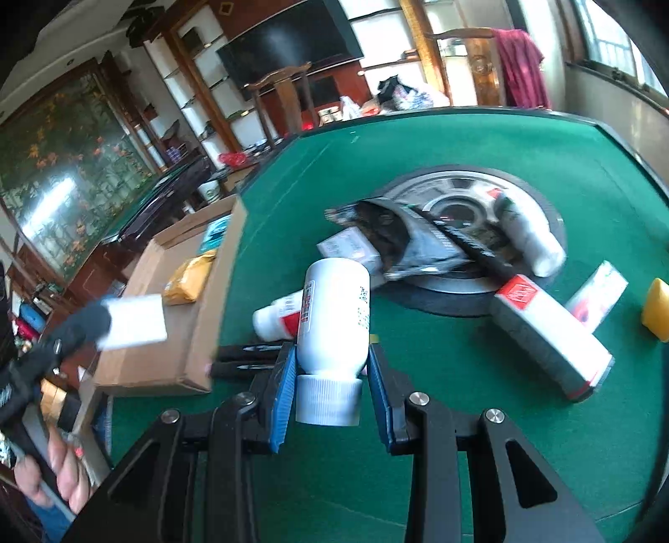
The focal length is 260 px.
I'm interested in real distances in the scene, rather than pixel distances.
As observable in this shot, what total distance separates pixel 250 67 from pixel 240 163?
1.038 m

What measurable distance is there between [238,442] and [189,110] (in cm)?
337.9

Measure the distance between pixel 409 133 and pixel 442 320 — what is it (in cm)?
40.4

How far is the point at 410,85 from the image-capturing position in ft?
4.272

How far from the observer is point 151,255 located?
1.272 feet

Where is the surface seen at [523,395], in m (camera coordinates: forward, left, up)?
(0.116, -0.119, -0.070)

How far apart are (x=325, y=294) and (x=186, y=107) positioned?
3.338 meters

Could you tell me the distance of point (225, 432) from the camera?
5.9cm

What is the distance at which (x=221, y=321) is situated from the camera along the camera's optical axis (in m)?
0.256

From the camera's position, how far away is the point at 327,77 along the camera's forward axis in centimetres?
171.6

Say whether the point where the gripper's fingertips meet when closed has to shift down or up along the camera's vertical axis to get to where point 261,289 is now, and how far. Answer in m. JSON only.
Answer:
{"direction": "up", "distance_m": 0.029}

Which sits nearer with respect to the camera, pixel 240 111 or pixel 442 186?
pixel 442 186

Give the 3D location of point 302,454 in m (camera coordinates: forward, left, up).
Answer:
(0.146, 0.019, -0.116)

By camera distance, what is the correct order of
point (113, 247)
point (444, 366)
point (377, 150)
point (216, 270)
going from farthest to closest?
1. point (113, 247)
2. point (377, 150)
3. point (216, 270)
4. point (444, 366)

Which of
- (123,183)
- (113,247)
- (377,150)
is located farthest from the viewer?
(123,183)

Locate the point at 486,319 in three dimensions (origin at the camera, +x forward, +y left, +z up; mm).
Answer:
(159, -110, -26)

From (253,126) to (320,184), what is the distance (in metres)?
2.669

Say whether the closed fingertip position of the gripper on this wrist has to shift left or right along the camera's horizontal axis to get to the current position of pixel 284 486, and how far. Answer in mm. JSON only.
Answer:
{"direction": "left", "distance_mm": 33}

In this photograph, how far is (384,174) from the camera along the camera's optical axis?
13.27 inches

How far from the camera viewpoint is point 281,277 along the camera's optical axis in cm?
27.0

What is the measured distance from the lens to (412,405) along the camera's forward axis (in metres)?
0.073

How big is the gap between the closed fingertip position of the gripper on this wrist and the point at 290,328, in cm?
6.6

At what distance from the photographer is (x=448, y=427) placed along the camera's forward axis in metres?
0.061

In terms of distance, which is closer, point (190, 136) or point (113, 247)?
point (113, 247)

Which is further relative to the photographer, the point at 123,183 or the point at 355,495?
the point at 123,183

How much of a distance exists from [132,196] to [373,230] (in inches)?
132.07

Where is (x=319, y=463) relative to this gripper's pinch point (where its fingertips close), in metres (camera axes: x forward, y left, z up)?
(0.009, 0.009, -0.081)
